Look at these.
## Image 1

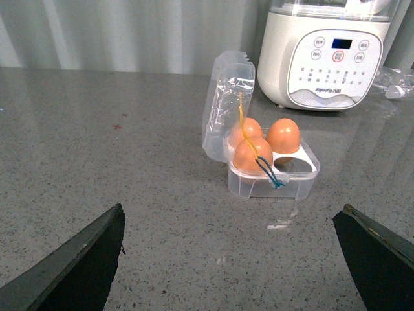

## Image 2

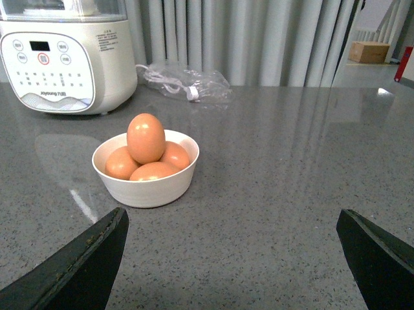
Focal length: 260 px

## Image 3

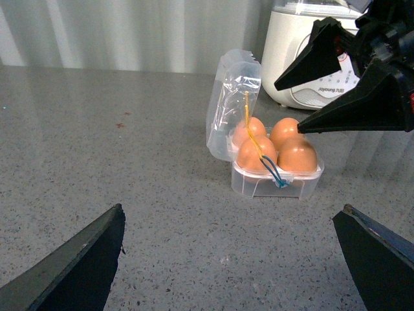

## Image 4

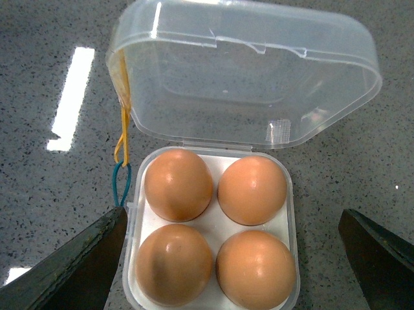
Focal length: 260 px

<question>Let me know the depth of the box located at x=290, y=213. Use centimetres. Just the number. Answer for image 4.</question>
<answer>16.2</answer>
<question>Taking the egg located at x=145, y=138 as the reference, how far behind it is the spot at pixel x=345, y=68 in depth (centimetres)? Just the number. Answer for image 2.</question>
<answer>44.6</answer>
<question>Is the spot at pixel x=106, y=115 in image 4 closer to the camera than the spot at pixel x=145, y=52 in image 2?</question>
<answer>Yes.</answer>
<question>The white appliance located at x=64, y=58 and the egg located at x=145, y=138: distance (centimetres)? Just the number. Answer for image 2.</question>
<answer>26.0</answer>
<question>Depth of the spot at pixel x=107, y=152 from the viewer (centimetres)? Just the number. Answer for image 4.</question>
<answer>20.5</answer>
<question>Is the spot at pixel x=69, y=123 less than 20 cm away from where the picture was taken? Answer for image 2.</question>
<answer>No.</answer>
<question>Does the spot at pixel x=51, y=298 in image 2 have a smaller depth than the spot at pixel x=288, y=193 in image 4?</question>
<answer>Yes.</answer>
